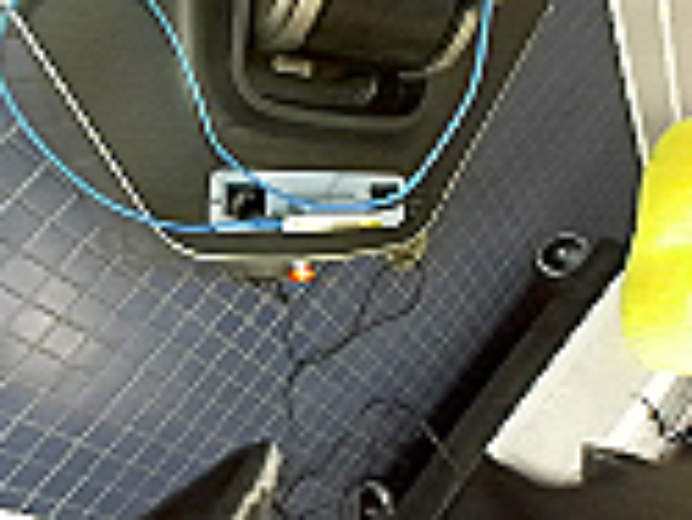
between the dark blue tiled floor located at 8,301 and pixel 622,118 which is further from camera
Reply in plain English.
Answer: My answer is pixel 622,118.
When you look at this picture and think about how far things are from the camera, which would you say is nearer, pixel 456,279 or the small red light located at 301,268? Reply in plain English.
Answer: It's the small red light located at 301,268.
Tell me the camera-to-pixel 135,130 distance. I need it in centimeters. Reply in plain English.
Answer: Around 36.1 centimetres.
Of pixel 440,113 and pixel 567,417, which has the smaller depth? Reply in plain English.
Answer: Looks like pixel 440,113.
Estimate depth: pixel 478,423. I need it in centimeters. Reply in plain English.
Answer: It's roughly 113.1 centimetres from the lens.
